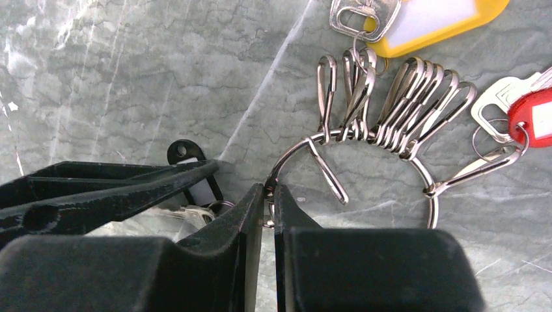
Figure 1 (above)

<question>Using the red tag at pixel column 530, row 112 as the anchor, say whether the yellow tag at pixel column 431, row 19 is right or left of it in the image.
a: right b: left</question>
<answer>b: left</answer>
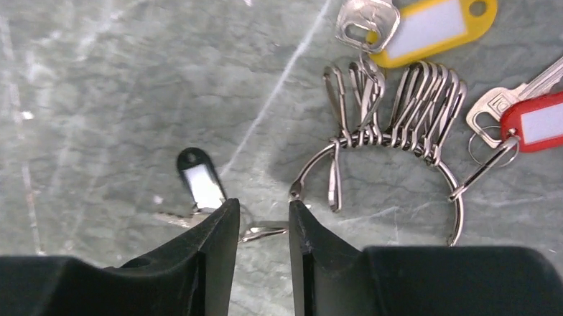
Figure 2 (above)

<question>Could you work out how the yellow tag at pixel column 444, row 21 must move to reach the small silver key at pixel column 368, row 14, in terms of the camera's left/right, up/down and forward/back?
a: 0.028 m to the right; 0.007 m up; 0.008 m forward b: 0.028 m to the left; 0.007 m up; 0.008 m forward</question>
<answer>b: 0.028 m to the left; 0.007 m up; 0.008 m forward</answer>
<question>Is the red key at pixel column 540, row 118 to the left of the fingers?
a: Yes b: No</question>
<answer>b: No</answer>
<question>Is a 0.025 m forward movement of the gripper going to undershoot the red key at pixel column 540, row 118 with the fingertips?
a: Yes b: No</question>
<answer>b: No</answer>
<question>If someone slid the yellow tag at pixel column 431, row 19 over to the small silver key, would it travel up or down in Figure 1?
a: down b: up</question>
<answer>a: down</answer>
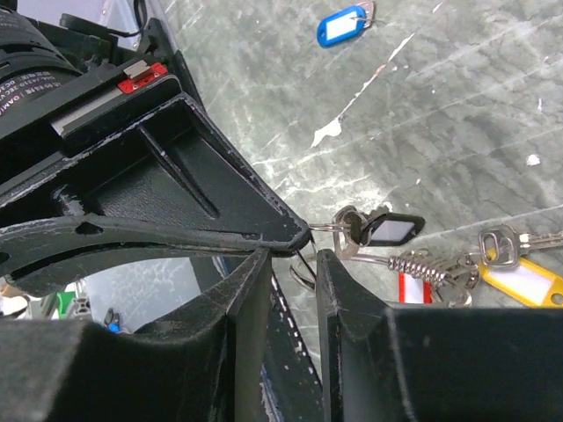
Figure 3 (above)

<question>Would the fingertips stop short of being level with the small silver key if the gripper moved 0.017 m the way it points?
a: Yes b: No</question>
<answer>a: Yes</answer>
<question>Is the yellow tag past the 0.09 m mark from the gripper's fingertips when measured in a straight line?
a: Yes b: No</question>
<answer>a: Yes</answer>
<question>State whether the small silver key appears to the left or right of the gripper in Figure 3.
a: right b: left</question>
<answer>a: right</answer>
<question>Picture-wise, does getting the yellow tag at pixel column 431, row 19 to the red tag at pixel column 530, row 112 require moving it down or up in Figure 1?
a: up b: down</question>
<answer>b: down</answer>
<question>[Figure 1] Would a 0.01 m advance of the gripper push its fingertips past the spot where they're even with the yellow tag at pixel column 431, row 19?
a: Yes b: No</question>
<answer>b: No</answer>
